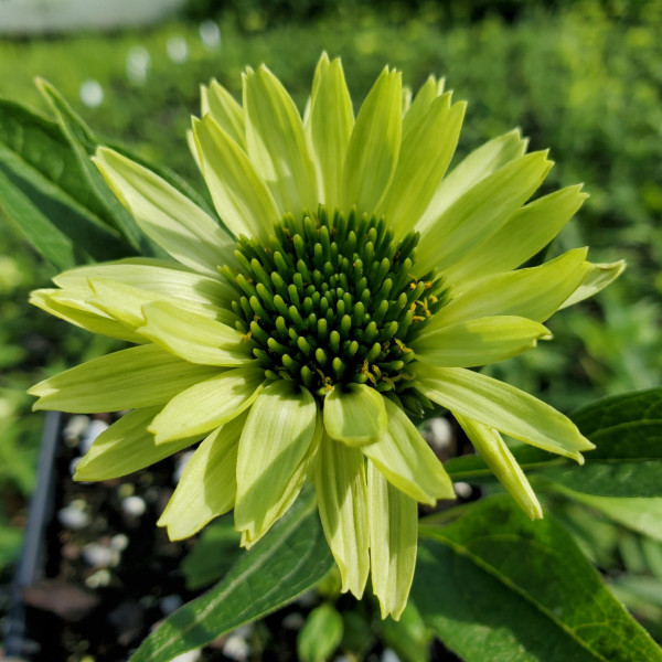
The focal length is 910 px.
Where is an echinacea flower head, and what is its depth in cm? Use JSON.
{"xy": [327, 316], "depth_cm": 14.4}
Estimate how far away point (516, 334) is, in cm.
12.2
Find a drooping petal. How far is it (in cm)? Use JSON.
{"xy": [118, 382], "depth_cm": 13.0}
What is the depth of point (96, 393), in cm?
12.9
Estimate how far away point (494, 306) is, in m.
0.132
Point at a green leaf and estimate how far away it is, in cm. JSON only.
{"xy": [89, 169], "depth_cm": 14.5}
